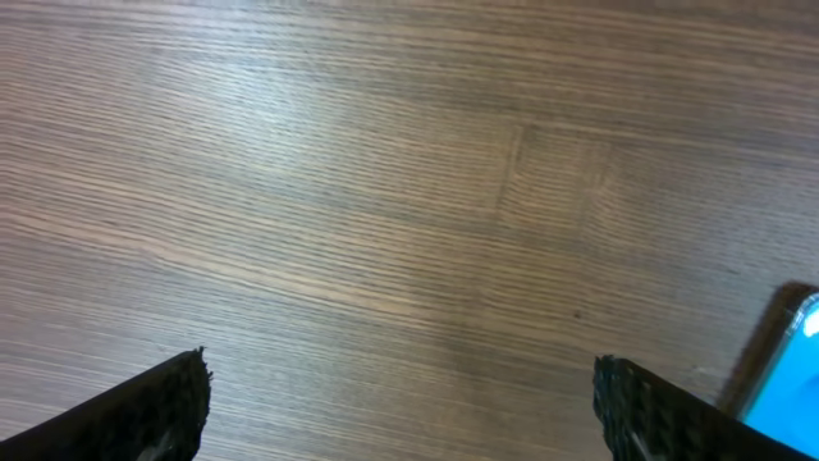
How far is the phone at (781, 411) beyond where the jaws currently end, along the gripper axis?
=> The forward offset of the phone at (781, 411) from the gripper's fingertips along the tool axis is 0.057 metres.
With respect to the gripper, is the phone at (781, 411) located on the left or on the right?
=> The phone at (781, 411) lies to the gripper's right.
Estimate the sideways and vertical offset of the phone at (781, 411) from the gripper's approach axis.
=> The sideways and vertical offset from the gripper's axis to the phone at (781, 411) is 0.163 metres to the right and 0.078 metres down.
